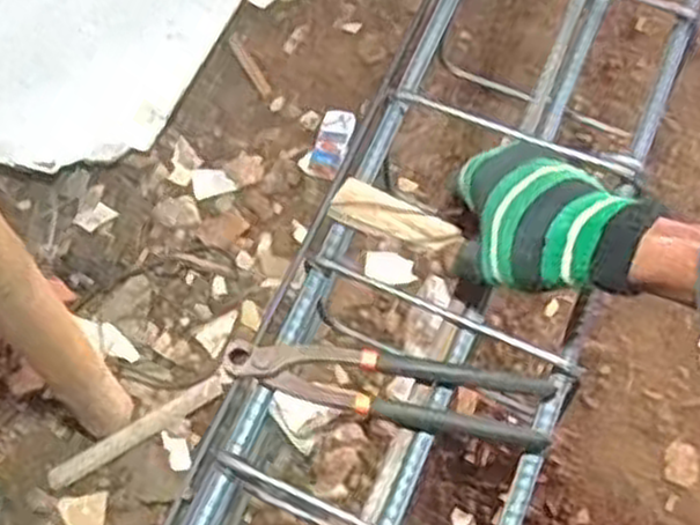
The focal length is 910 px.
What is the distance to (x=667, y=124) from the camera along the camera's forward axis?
153.7 centimetres

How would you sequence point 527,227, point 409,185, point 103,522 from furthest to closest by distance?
point 409,185
point 103,522
point 527,227

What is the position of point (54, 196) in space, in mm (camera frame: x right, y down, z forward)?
(-510, -115, 1571)

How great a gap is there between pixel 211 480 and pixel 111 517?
15.5 centimetres

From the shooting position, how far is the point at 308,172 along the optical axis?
155.9cm

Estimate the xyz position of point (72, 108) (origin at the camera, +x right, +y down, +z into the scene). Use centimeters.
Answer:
(-48.5, -27.0, 158.7)

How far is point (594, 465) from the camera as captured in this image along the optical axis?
134.8 cm

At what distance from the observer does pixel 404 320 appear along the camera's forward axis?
1.42 meters

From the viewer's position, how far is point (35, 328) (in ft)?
3.44

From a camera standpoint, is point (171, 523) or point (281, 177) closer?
point (171, 523)

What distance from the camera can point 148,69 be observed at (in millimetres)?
1606

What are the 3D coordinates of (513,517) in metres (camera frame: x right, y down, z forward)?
(0.105, 0.164, 0.590)

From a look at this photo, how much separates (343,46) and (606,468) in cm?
85.4

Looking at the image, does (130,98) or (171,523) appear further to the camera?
(130,98)

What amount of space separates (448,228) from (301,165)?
93.3 centimetres

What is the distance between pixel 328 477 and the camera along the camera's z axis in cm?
134.3

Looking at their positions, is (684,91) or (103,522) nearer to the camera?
(103,522)

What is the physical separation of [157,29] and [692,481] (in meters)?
1.16

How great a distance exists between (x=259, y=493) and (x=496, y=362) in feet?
1.37

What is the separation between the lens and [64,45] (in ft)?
5.48

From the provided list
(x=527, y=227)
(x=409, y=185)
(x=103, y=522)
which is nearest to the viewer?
(x=527, y=227)

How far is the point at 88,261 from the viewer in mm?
1520

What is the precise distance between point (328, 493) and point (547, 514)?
319 mm
